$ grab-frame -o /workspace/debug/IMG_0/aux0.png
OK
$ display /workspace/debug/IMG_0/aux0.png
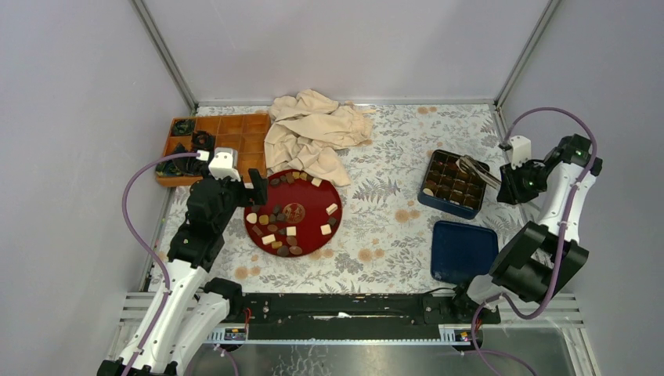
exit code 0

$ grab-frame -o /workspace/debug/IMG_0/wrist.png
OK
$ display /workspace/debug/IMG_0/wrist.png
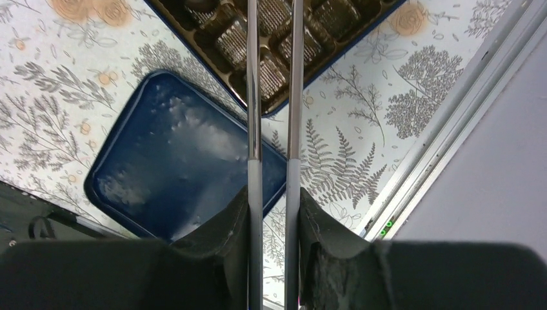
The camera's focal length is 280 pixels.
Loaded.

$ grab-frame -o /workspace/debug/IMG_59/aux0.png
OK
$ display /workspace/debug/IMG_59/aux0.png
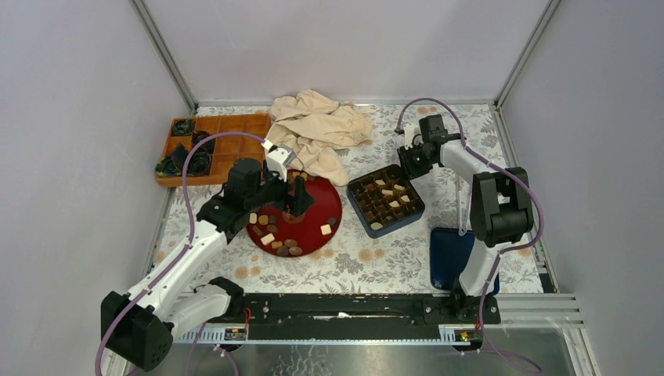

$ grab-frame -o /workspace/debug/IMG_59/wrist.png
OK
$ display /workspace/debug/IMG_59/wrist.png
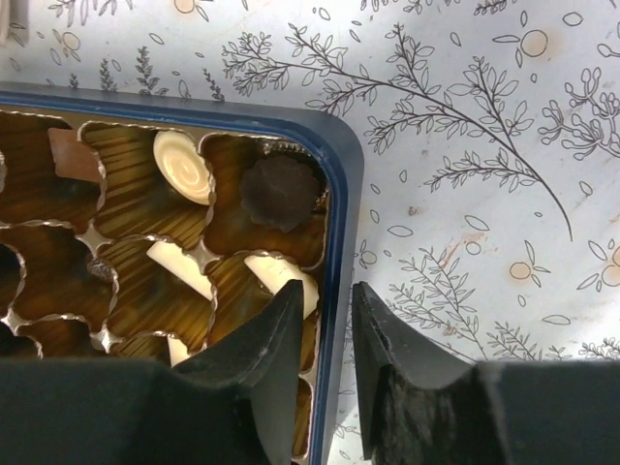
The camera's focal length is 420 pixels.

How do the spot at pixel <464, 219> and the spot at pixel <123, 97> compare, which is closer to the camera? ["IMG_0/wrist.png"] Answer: spot at pixel <123, 97>
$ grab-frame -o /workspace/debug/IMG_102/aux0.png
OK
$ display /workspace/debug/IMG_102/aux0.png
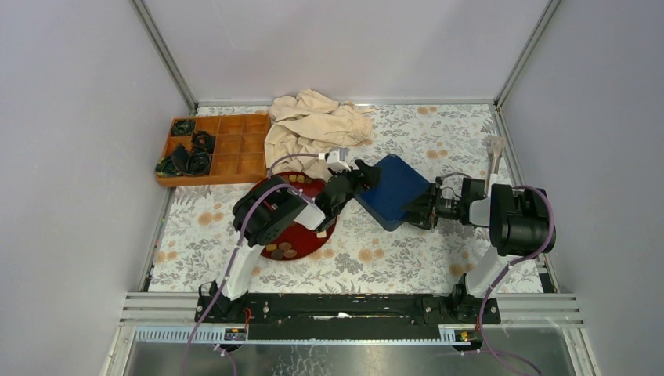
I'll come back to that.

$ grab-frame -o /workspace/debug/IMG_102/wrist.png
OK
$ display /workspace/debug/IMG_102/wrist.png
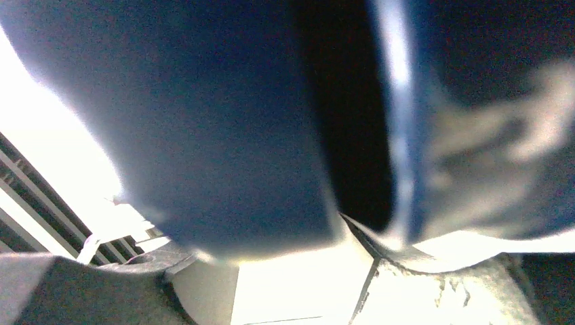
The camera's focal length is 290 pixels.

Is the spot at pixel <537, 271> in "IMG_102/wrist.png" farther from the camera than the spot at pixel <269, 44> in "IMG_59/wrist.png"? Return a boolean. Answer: False
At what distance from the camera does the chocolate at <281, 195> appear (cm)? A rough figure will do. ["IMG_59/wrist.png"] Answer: 17
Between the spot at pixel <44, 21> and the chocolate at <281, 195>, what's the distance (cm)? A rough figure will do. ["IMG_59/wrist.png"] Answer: 13
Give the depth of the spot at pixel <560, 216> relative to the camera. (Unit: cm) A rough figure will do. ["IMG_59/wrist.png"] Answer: 16
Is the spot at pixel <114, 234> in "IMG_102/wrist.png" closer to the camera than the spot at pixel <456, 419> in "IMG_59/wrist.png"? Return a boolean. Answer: False
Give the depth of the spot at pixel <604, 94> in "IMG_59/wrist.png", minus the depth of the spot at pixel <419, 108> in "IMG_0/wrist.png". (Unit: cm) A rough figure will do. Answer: -13
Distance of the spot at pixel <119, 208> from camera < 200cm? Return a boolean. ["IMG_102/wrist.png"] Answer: True
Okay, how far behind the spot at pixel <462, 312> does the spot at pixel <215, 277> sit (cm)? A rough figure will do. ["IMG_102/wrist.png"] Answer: 5
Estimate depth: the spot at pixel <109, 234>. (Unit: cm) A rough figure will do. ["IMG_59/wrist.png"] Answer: 17
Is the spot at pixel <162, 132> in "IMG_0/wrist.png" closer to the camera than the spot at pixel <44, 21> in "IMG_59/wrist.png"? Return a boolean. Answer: False
